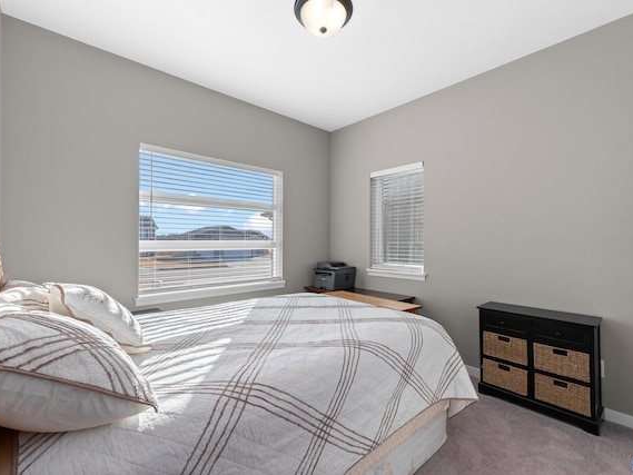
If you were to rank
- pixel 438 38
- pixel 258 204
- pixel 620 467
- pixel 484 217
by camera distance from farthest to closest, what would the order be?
1. pixel 258 204
2. pixel 484 217
3. pixel 438 38
4. pixel 620 467

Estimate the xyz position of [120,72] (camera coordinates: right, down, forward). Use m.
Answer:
(-1.63, -1.37, 2.66)

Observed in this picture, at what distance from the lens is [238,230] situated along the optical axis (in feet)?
11.5

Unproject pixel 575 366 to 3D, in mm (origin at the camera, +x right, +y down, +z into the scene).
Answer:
(1728, 858, 2030)

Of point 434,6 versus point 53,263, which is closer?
point 434,6

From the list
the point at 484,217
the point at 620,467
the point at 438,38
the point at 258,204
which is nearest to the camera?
the point at 620,467

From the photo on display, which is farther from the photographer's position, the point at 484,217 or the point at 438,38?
the point at 484,217

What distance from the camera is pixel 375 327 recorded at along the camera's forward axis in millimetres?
1696

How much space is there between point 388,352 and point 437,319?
6.01ft

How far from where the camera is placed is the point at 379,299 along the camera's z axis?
316 centimetres

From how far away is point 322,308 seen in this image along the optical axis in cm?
218

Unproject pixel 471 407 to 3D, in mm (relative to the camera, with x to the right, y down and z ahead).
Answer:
(1143, 1253, 2271)

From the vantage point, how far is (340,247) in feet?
13.5

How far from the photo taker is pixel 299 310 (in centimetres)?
212

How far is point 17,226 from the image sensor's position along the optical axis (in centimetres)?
227

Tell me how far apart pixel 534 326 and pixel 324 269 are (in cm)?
221

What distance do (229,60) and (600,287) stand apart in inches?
131

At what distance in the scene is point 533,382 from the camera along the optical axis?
2222 millimetres

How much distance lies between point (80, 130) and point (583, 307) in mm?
4011

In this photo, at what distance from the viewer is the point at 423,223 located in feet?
10.6

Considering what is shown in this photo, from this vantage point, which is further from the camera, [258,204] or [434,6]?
[258,204]

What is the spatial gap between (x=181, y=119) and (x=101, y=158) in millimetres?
781

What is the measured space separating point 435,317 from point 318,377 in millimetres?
2259
